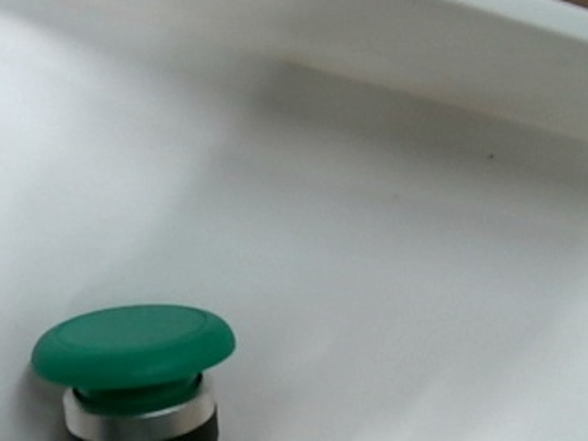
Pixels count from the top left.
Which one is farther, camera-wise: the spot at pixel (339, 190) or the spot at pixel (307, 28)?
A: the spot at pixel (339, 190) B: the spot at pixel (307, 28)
A

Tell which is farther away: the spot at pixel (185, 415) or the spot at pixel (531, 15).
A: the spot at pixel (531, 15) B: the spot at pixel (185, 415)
B

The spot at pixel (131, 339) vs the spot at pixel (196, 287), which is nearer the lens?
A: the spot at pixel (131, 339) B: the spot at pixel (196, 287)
A

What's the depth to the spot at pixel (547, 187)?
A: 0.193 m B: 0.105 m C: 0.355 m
A

